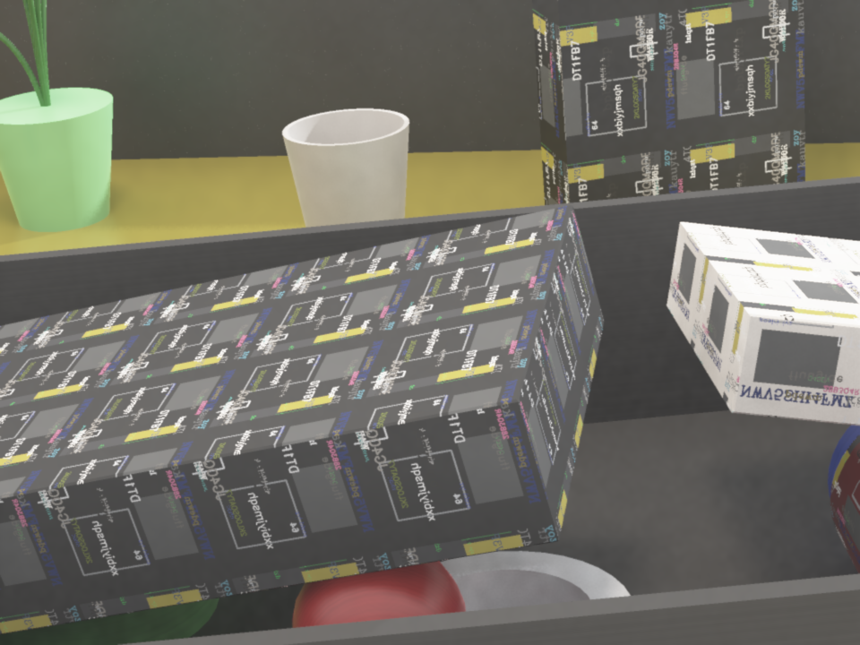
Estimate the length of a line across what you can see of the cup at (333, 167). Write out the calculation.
Actual span ≈ 7.3 cm
Opposite edges: (292, 171), (407, 161)
Span in the image = sqrt((407 - 292)^2 + (171 - 161)^2) = 115 px
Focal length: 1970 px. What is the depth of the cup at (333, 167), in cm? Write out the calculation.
Distance = focal length * actual span / span in the image = 1970 * 7.3 / 115 = 125.1 cm
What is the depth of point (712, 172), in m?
1.289
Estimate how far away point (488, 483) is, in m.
0.686
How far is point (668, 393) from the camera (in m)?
1.013
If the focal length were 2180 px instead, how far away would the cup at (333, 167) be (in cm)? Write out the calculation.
Distance = focal length * actual span / span in the image = 2180 * 7.3 / 115 = 138.4 cm
